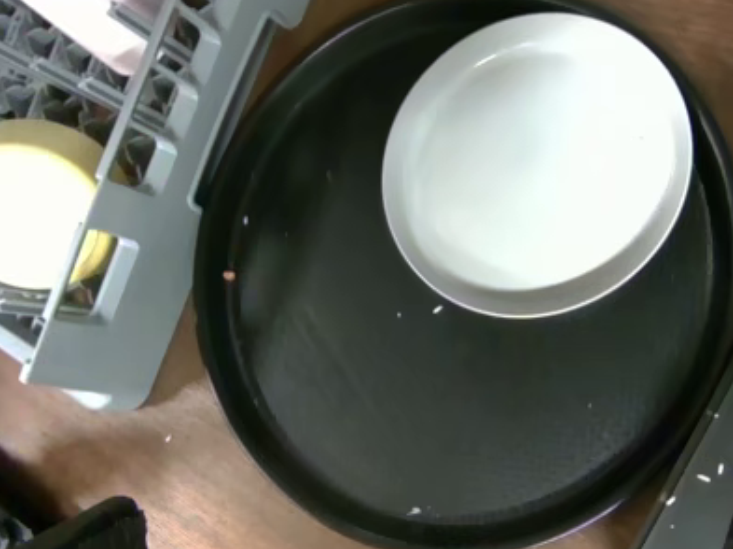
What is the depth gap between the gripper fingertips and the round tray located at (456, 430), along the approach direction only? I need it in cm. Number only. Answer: 24.6
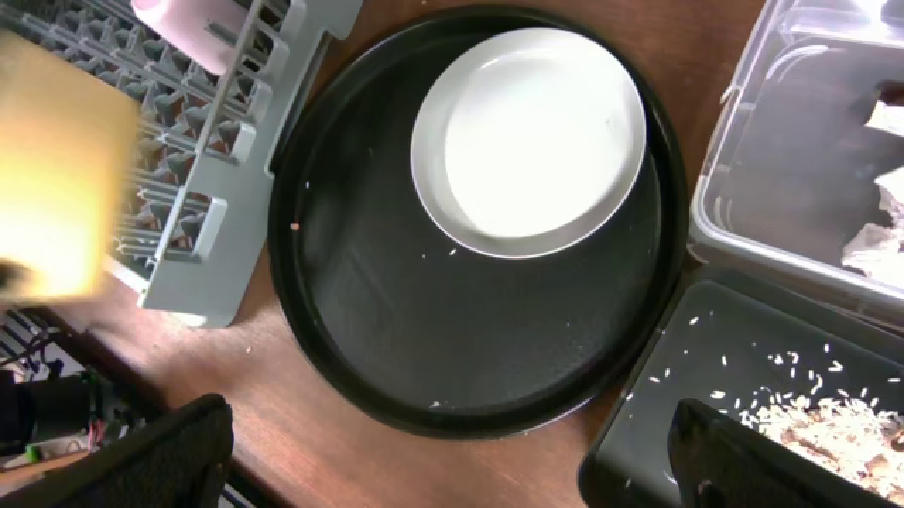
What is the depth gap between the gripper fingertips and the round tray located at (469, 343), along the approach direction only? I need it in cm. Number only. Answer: 24.5
